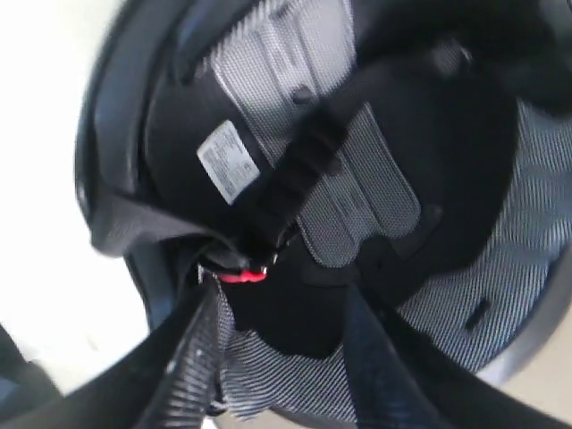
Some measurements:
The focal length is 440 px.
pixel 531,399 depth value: 35.8 centimetres.
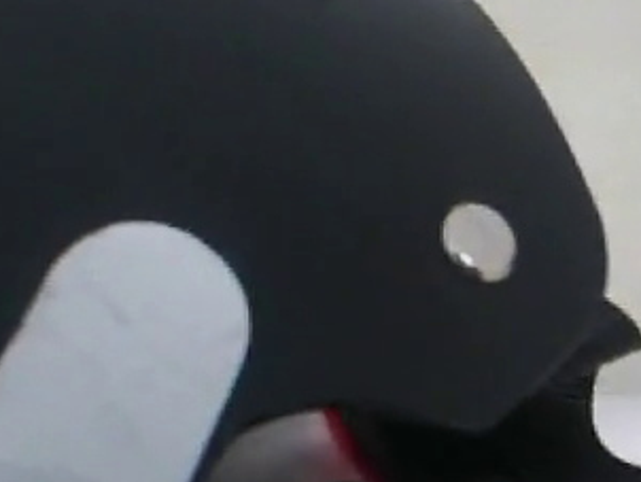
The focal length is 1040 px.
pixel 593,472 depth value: 11.7 centimetres.
